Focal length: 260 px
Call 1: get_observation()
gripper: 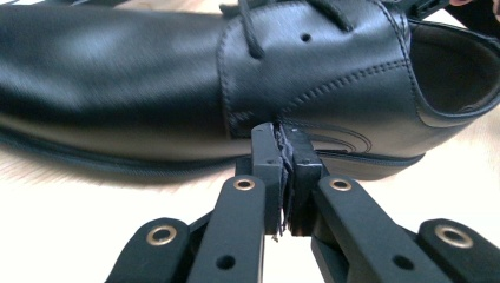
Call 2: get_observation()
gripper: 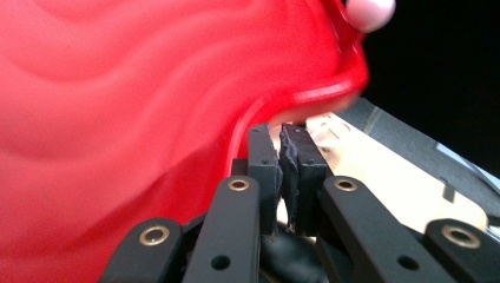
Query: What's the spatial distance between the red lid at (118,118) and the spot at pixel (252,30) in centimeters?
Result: 9.2 cm
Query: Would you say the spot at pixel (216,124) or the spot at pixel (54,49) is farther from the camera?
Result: the spot at pixel (216,124)
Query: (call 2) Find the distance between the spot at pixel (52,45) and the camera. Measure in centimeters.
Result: 9.0 cm
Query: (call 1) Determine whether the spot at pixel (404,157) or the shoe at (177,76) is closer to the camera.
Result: the shoe at (177,76)
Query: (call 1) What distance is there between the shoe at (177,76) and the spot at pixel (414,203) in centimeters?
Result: 19.7 cm
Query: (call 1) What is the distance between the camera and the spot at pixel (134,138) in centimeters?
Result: 12.6 cm
